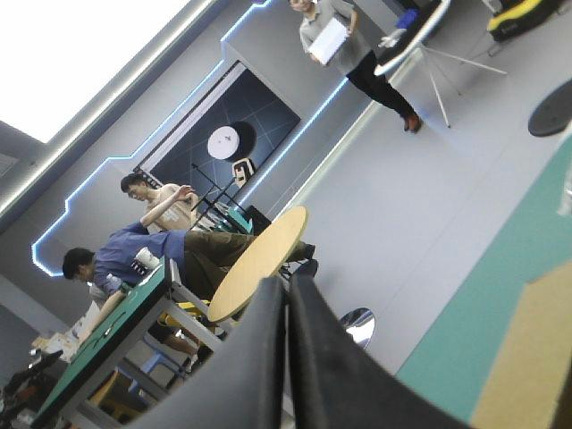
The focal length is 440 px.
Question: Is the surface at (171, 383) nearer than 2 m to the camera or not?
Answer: No.

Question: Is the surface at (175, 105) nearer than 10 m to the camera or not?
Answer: Yes.

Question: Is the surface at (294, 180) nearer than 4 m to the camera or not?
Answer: No.

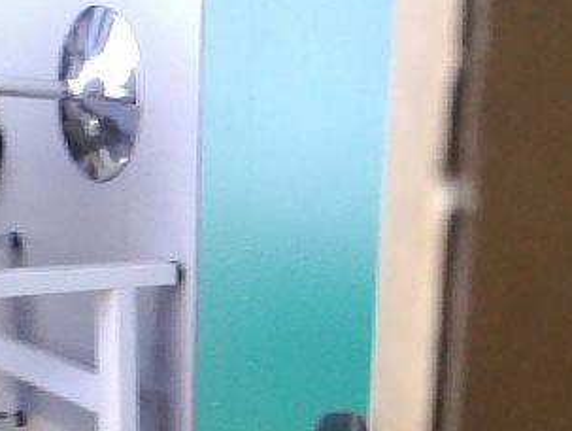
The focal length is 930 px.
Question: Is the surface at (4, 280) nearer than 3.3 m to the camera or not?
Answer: Yes.

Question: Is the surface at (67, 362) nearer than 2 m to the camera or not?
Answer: No.

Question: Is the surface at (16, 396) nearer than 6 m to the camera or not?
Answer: Yes.

